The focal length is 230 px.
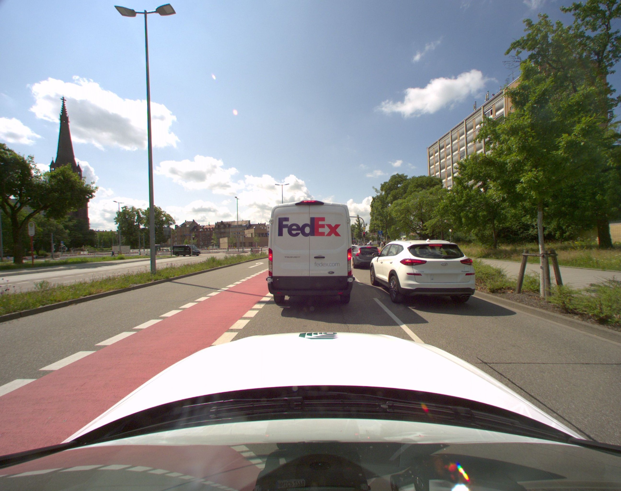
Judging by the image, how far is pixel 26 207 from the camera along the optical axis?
2208cm

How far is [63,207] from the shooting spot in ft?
78.1

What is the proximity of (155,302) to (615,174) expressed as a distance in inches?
811

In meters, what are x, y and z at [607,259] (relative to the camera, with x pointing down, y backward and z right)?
(0.65, -9.99, 12.60)

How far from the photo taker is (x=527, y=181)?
16.6 feet

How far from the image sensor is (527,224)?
2549cm

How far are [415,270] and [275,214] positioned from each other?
366cm

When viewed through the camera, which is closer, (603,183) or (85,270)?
(603,183)

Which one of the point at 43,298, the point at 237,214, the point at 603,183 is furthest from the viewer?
the point at 237,214

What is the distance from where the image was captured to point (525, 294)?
19.8 feet

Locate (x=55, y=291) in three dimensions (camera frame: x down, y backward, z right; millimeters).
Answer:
(1296, -6421, -7160)

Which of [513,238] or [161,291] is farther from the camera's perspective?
[513,238]

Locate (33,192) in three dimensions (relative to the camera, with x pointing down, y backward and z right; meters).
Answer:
(-4.71, -21.43, -25.91)

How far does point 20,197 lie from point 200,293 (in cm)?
2980

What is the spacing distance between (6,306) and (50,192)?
2567 cm

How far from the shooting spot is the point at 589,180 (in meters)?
12.4

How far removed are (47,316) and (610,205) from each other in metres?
23.5

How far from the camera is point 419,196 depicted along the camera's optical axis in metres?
29.7

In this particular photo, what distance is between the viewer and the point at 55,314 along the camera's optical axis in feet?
17.3

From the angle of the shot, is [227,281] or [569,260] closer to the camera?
[227,281]

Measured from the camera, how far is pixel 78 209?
24.2 metres

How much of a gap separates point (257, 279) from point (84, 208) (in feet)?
86.7

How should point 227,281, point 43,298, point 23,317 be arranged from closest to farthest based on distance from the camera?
point 23,317, point 43,298, point 227,281
